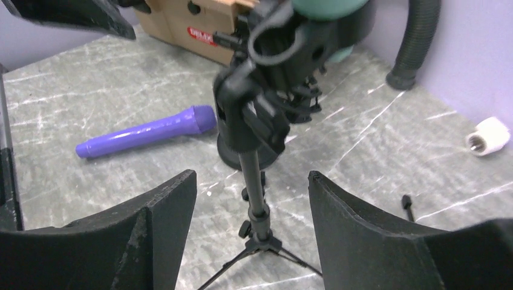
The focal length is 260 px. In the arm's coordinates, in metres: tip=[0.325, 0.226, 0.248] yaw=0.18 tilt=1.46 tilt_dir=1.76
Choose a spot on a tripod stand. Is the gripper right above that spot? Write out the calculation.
Tripod stand: at (257, 199)
Spot straight below the gripper: (251, 176)
Error right in the picture ≈ 0.000 m
Error up in the picture ≈ 0.006 m (measured in the arm's xy plane; from this camera angle, the point appears below the landing spot)
Picture right, in the arm's axes = (cos(yaw), sin(yaw)) = (cos(0.18), sin(0.18)) = (0.984, 0.179)
Picture up, in the arm's axes = (-sin(yaw), cos(yaw)) = (-0.179, 0.984)
Move = error right × picture right + error up × picture up = 0.000 × (0.984, 0.179) + 0.006 × (-0.179, 0.984) = (-0.001, 0.006) m
Target = tip + move = (0.325, 0.226) + (-0.001, 0.006) = (0.324, 0.232) m
Length of the move = √((-0.001)² + 0.006²) = 0.006 m
Lined up (within 0.02 m)? 0.006 < 0.02, so yes
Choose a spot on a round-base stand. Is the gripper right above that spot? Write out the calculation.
Round-base stand: at (228, 158)
Spot straight below the gripper: (251, 176)
Error right in the picture ≈ -0.057 m
Error up in the picture ≈ 0.150 m
Picture right, in the arm's axes = (cos(yaw), sin(yaw)) = (cos(0.18), sin(0.18)) = (0.984, 0.179)
Picture up, in the arm's axes = (-sin(yaw), cos(yaw)) = (-0.179, 0.984)
Move = error right × picture right + error up × picture up = -0.057 × (0.984, 0.179) + 0.150 × (-0.179, 0.984) = (-0.083, 0.137) m
Target = tip + move = (0.325, 0.226) + (-0.083, 0.137) = (0.242, 0.363) m
Length of the move = √((-0.083)² + 0.137²) = 0.160 m
Lined up (within 0.02 m)? 0.160 ≥ 0.02, so no
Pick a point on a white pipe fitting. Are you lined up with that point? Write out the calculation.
White pipe fitting: at (487, 136)
Spot straight below the gripper: (251, 176)
Error right in the picture ≈ 0.353 m
Error up in the picture ≈ 0.174 m
Picture right, in the arm's axes = (cos(yaw), sin(yaw)) = (cos(0.18), sin(0.18)) = (0.984, 0.179)
Picture up, in the arm's axes = (-sin(yaw), cos(yaw)) = (-0.179, 0.984)
Move = error right × picture right + error up × picture up = 0.353 × (0.984, 0.179) + 0.174 × (-0.179, 0.984) = (0.316, 0.234) m
Target = tip + move = (0.325, 0.226) + (0.316, 0.234) = (0.641, 0.460) m
Length of the move = √(0.316² + 0.234²) = 0.393 m
Lined up (within 0.02 m)? 0.393 ≥ 0.02, so no
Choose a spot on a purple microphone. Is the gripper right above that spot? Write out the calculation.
Purple microphone: at (145, 130)
Spot straight below the gripper: (251, 176)
Error right in the picture ≈ -0.198 m
Error up in the picture ≈ 0.193 m
Picture right, in the arm's axes = (cos(yaw), sin(yaw)) = (cos(0.18), sin(0.18)) = (0.984, 0.179)
Picture up, in the arm's axes = (-sin(yaw), cos(yaw)) = (-0.179, 0.984)
Move = error right × picture right + error up × picture up = -0.198 × (0.984, 0.179) + 0.193 × (-0.179, 0.984) = (-0.229, 0.154) m
Target = tip + move = (0.325, 0.226) + (-0.229, 0.154) = (0.096, 0.380) m
Length of the move = √((-0.229)² + 0.154²) = 0.276 m
Lined up (within 0.02 m)? 0.276 ≥ 0.02, so no
